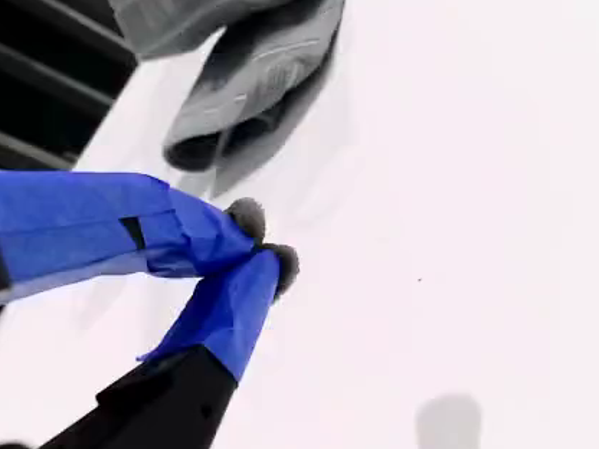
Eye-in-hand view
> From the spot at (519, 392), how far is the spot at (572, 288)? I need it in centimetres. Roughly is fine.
3
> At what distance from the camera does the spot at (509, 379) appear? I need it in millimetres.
153
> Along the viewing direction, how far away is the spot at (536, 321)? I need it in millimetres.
152
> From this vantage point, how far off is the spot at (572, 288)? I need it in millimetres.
149
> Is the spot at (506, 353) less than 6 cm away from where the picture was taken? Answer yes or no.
no
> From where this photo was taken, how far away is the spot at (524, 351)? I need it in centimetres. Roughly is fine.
15
